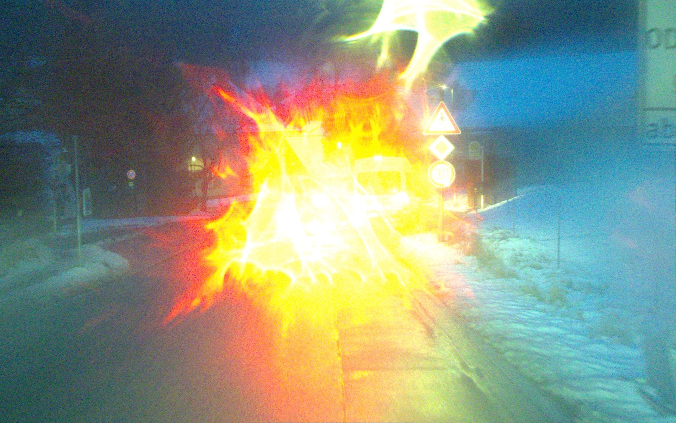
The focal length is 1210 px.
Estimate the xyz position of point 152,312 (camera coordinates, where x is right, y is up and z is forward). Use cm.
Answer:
(-237, -135, 1559)

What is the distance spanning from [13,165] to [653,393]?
21.9 m

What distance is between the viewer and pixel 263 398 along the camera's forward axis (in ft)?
28.6

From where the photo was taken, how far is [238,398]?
8867 mm

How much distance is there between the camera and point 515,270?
19.3m

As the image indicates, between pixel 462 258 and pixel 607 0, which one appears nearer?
pixel 607 0

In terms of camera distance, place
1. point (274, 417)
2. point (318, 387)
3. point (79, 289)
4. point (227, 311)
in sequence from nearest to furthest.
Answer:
point (274, 417) → point (318, 387) → point (227, 311) → point (79, 289)

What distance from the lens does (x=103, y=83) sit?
31450 mm

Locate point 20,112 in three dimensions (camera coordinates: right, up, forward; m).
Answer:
(-7.21, 2.16, 27.63)

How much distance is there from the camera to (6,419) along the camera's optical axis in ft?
27.4

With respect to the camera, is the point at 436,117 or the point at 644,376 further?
the point at 436,117

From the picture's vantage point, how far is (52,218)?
43.9m

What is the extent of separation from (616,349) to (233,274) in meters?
10.6

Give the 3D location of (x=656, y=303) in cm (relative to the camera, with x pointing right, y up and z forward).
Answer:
(409, -122, 1542)

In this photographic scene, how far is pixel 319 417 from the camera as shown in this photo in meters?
8.11

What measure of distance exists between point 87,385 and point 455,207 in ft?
58.6

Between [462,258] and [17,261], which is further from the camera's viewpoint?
[17,261]

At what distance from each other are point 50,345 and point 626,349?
5.80 meters

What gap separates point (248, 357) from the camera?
11.0 meters

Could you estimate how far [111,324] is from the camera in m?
14.5

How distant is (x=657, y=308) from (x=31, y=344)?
296 inches

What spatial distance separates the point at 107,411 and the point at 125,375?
1617 millimetres

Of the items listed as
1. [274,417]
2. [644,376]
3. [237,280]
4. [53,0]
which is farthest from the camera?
[53,0]
